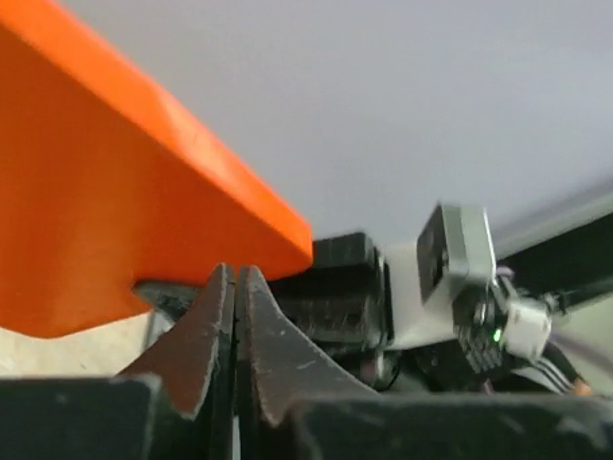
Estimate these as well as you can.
What's the range from the camera to the spot at pixel (x=88, y=97), in centimeters? A rough figure will do. Say it as you would aloud. eighteen centimetres
How far is the spot at pixel (x=176, y=353) from me, looking through this camera, in centimeters? A rough figure will do. Say it as you would aloud. nine centimetres
What is the distance between the camera and the spot at pixel (x=362, y=159), in centimeters? A rough figure will do. Say it as you would aloud. ninety-four centimetres
Could you estimate how far the spot at pixel (x=304, y=299) is from the camera, in centimeters? A rough figure will do. Say it as you would aloud. thirty-one centimetres
Can you estimate how far the spot at pixel (x=362, y=159) is from the spot at pixel (x=268, y=175), in centimeters? A rough figure will do. Say it as you would aloud. fifteen centimetres
Distance of the spot at pixel (x=268, y=175) from the lens, in centimeters? A rough figure will do. Say it as you would aloud. ninety-five centimetres
